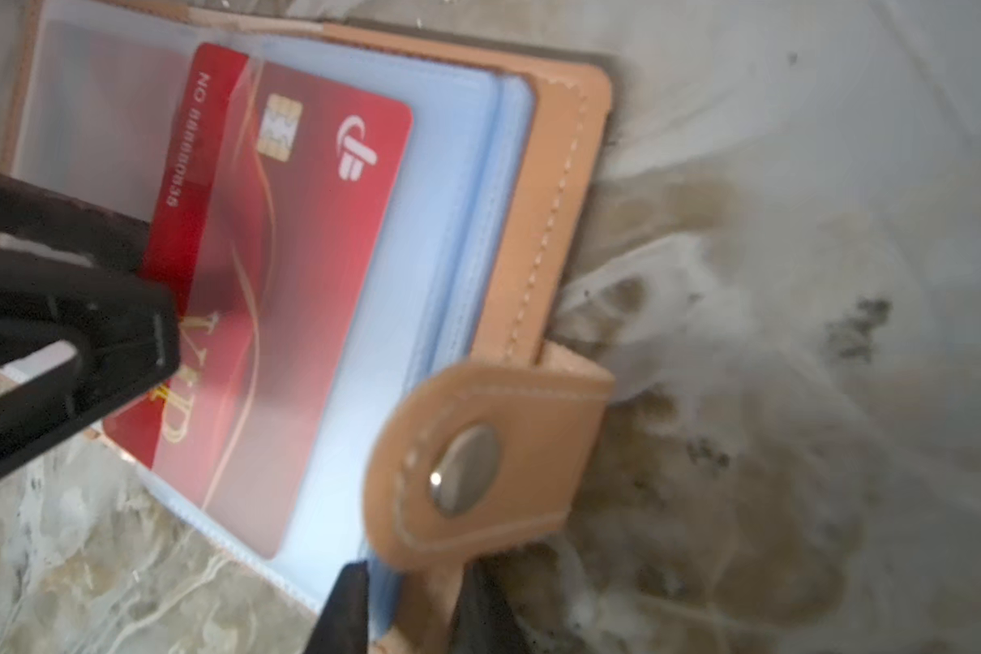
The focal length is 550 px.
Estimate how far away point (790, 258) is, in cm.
7.8
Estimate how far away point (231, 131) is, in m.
0.109
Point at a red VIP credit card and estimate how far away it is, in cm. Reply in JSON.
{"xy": [289, 147], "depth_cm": 10.3}
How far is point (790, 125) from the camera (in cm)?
7.8
